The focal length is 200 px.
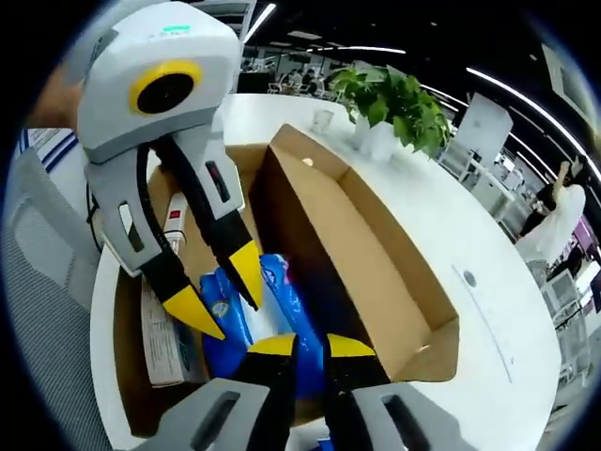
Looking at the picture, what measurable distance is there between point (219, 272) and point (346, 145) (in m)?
0.583

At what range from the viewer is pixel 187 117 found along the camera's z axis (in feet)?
0.220

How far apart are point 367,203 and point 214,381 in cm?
29.7

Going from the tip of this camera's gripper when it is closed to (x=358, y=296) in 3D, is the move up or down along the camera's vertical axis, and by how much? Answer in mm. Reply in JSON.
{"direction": "up", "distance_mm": 19}

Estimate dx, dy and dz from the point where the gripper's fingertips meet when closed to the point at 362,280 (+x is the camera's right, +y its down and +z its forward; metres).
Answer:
(0.030, -0.025, 0.022)

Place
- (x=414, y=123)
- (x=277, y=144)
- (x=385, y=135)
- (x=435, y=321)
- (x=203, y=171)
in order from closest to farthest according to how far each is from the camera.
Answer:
(x=203, y=171) < (x=435, y=321) < (x=277, y=144) < (x=414, y=123) < (x=385, y=135)

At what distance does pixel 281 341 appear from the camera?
9.2 centimetres

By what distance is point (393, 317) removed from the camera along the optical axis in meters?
0.146

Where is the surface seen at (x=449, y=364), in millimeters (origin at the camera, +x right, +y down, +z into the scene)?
(82, 72, 79)

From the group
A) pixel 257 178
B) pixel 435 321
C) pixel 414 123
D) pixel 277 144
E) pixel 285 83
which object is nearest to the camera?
pixel 435 321

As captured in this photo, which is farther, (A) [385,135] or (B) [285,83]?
(B) [285,83]

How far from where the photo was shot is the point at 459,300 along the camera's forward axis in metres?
0.253

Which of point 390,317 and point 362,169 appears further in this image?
point 362,169

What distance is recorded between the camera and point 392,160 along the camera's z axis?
23.77 inches

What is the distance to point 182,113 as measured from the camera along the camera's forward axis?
0.200 ft

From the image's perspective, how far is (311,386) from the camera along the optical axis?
11.1 centimetres

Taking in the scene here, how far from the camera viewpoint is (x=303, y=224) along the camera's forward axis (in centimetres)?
16.7

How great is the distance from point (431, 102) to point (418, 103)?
59mm

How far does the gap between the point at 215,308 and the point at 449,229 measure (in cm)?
48.6

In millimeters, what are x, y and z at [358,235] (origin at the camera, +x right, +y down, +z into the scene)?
(56, -7, 225)

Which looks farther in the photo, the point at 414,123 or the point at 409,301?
the point at 414,123

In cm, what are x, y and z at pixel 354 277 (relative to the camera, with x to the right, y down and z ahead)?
(3.3, 2.6, 14.1)

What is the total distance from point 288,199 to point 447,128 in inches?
21.60

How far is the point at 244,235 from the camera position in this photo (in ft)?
0.378

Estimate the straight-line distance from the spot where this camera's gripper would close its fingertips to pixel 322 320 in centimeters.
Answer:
1.8

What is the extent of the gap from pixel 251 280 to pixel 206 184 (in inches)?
2.55

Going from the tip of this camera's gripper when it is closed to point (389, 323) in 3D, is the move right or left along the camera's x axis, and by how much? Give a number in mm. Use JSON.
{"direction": "right", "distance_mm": 49}
